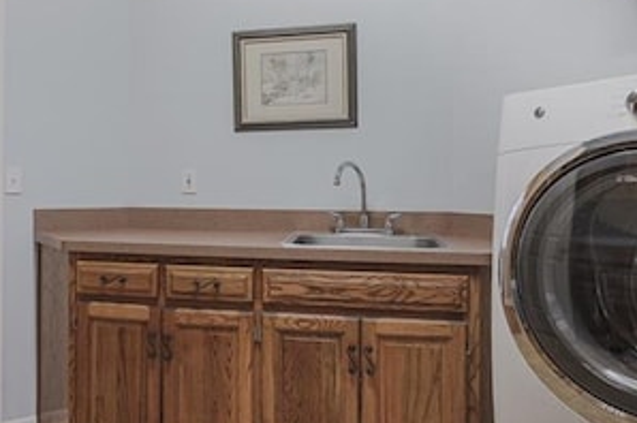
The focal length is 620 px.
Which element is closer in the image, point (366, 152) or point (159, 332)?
point (159, 332)

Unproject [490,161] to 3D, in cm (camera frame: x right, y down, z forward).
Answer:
(62, -19, 241)

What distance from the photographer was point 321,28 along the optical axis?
102 inches

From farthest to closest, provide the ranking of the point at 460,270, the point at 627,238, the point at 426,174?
the point at 426,174 → the point at 460,270 → the point at 627,238

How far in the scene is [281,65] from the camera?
2.63m

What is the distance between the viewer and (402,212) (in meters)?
2.56

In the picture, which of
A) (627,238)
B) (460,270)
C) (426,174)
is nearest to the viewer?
(627,238)

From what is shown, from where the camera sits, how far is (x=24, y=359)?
2.47 m

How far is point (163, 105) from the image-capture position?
2733 mm

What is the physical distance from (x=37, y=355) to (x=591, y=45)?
2360 millimetres

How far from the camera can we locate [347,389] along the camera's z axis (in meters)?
2.05

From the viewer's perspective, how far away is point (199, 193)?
2723mm

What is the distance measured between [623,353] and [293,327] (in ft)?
3.28

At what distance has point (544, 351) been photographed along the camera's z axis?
137 cm

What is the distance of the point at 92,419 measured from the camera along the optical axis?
7.09 ft

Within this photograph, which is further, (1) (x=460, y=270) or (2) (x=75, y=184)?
(2) (x=75, y=184)

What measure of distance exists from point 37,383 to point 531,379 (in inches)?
78.6

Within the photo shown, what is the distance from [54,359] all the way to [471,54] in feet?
6.51

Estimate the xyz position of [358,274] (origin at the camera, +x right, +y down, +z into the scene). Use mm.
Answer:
(112, 197, 2030)

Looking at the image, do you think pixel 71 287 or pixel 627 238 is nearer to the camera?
pixel 627 238

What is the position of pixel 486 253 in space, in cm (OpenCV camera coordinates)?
(49, 12, 199)

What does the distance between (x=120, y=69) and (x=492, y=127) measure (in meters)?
1.59

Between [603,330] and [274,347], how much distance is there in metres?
1.03
